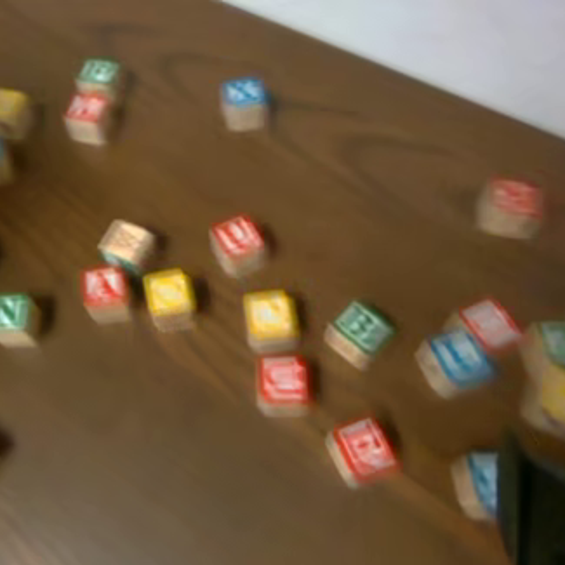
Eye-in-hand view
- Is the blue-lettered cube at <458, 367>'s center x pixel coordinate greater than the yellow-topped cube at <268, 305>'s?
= yes
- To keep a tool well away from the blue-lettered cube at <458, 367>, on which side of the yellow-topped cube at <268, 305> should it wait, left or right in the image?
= left
